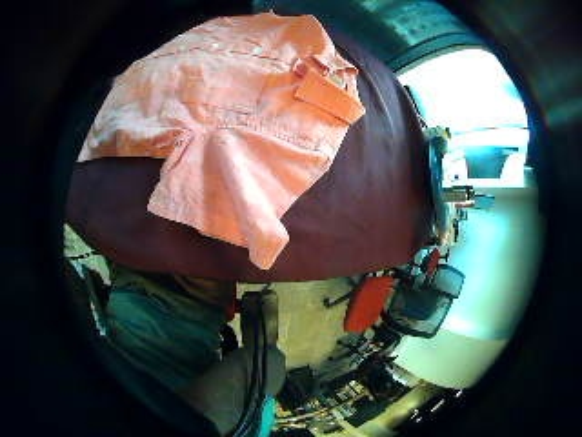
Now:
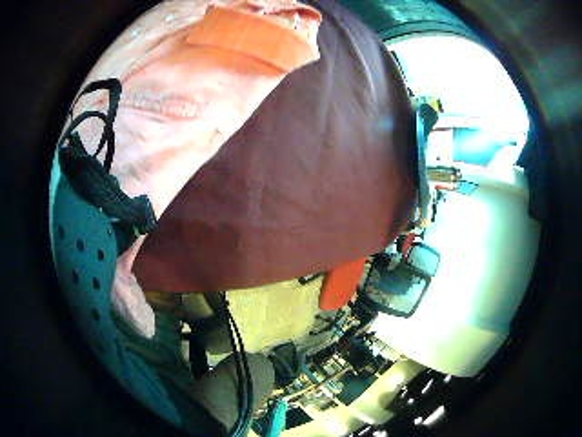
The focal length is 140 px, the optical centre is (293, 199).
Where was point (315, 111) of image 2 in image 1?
[357, 153]
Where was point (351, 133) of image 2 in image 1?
[378, 165]
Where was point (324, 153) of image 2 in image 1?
[363, 179]
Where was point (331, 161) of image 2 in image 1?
[367, 184]
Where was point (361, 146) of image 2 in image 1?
[385, 174]
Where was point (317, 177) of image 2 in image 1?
[359, 195]
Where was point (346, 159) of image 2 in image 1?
[376, 183]
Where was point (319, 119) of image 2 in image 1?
[359, 158]
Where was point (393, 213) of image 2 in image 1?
[413, 229]
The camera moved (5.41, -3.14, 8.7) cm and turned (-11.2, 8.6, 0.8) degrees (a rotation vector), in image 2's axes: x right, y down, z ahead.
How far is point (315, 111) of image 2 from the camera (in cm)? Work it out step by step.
Same point in image 1: (357, 153)
Lens distortion: too large to triangulate
Estimated depth ~ 14.3 cm
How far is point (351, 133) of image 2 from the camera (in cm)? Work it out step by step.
Same point in image 1: (378, 165)
Lens distortion: too large to triangulate
Estimated depth ~ 17.7 cm
